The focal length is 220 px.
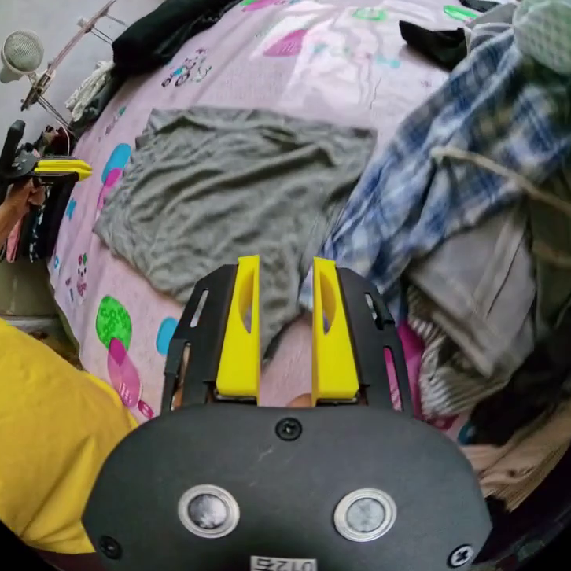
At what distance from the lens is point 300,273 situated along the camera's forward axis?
26.8 centimetres

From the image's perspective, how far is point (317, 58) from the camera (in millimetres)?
276

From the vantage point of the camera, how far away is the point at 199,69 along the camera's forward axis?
0.37 meters

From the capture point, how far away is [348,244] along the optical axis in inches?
8.82

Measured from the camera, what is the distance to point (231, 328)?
0.08 m

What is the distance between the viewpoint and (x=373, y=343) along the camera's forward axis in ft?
0.25

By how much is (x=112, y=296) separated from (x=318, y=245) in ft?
1.41

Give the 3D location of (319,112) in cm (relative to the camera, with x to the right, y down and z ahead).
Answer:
(5.5, -26.3, 27.3)

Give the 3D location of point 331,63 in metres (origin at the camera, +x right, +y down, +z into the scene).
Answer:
(0.089, -0.400, 0.268)

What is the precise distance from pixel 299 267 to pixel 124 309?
356 mm

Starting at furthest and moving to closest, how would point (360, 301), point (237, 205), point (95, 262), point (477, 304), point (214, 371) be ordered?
point (95, 262)
point (237, 205)
point (477, 304)
point (360, 301)
point (214, 371)

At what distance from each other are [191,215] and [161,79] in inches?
22.25

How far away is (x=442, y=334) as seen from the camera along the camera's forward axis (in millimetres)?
205

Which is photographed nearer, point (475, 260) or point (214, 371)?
point (214, 371)

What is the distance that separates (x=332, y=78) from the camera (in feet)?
0.88

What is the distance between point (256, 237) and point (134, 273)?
25.9cm

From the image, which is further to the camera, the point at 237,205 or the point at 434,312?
the point at 237,205

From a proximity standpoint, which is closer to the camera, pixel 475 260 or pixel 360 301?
pixel 360 301

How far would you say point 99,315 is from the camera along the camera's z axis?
396 mm

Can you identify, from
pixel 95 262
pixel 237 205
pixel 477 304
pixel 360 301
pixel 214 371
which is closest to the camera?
pixel 214 371

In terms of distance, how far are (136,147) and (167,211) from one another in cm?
26.6

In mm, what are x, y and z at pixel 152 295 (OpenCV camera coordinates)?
(-228, 22, 344)

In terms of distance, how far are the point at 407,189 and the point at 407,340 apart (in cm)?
17.0
